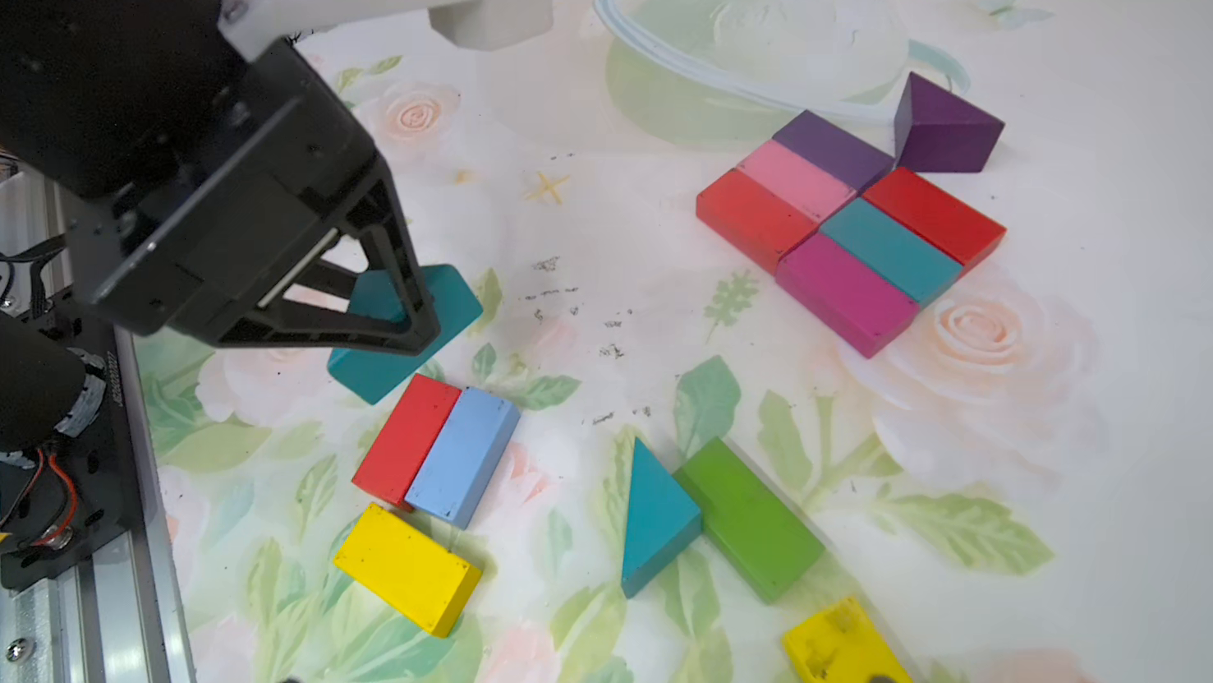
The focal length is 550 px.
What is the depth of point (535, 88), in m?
0.389
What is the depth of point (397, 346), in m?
0.207
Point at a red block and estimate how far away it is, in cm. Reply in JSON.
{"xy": [407, 437], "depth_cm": 26.5}
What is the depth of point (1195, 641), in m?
0.190
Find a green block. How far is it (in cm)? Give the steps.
Position in the image: (757, 533)
Opposite edges: (716, 544), (773, 492)
Apparent size = √((773 − 716)² + (544 − 492)²) = 77 px
Real size ≈ 3.0 cm
Depth = focal length × real size ÷ apparent size = 550 × 3.0 ÷ 77 = 21.4 cm
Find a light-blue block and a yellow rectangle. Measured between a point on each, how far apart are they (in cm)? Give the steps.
Light-blue block: at (467, 451), depth ≈ 25.6 cm
Yellow rectangle: at (391, 557), depth ≈ 24.0 cm
Gap across the image ≈ 5.1 cm
Depth gap = 25.6 − 24.0 = 1.6 cm
Distance = √(gap across the image² + depth gap²) = √(5.1² + 1.6²) = 5.3 cm
